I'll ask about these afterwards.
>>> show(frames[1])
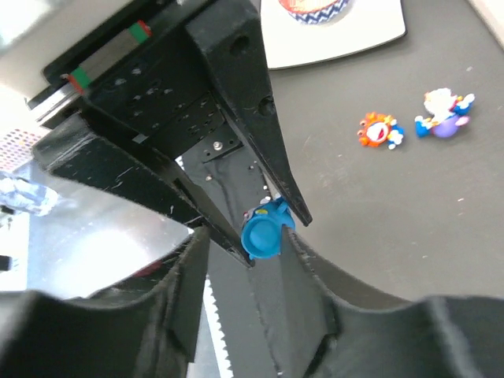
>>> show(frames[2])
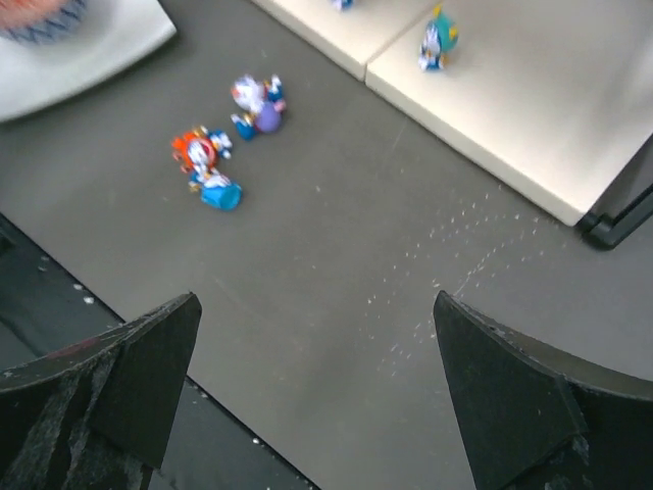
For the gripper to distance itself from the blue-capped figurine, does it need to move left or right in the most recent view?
Left
